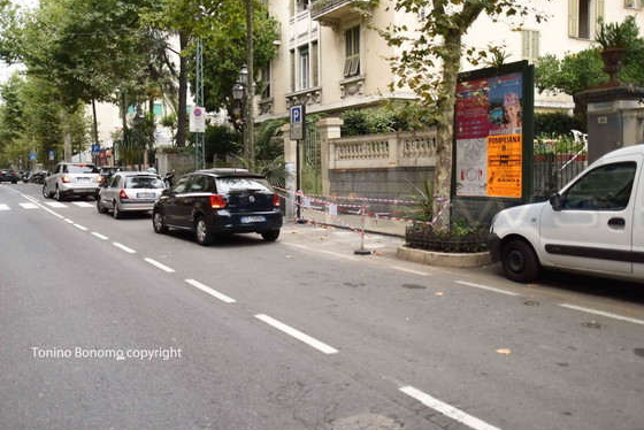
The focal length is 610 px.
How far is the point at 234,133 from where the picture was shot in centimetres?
2989

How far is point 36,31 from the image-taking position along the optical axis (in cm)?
3363

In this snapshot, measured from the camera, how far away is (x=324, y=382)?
4.66 metres

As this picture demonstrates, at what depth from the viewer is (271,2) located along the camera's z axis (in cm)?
3072

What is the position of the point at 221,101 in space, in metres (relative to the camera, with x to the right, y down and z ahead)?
(-4.88, -5.50, 29.46)

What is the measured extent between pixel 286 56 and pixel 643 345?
83.9ft

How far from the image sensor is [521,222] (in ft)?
28.3

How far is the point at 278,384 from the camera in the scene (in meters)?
4.60

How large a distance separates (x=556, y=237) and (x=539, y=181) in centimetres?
437

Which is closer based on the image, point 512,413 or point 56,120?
point 512,413

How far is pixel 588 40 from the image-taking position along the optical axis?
26.1 m

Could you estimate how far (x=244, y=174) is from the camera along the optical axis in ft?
43.0

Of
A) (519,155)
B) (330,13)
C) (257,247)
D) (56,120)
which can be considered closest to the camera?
(519,155)

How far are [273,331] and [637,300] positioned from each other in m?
4.59

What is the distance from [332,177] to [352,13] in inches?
296

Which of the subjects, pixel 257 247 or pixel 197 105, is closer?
pixel 257 247

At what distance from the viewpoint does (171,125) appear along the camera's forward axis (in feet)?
137

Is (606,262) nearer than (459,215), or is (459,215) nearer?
(606,262)

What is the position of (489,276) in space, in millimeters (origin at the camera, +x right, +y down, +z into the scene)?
(2496, 916, 9276)

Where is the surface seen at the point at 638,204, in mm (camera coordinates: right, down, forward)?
(3639, -129, 7171)

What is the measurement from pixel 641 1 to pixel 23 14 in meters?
31.9

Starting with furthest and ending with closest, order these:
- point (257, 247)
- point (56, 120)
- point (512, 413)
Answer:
1. point (56, 120)
2. point (257, 247)
3. point (512, 413)

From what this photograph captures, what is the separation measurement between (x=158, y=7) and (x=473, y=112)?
20.1 metres
